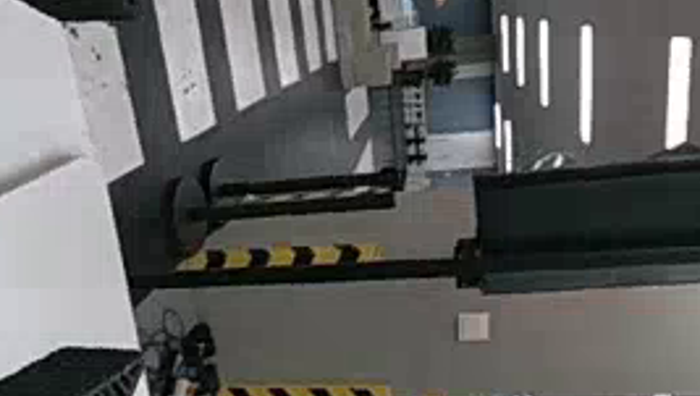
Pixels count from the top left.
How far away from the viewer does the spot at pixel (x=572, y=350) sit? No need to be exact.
227 centimeters
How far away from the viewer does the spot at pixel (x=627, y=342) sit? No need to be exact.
223 centimeters
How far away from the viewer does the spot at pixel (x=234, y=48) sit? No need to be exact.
308 centimeters
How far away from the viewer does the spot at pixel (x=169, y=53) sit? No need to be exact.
235 centimeters
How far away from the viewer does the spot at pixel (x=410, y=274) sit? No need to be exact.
145 centimeters
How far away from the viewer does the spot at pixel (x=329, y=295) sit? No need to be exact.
235 centimeters
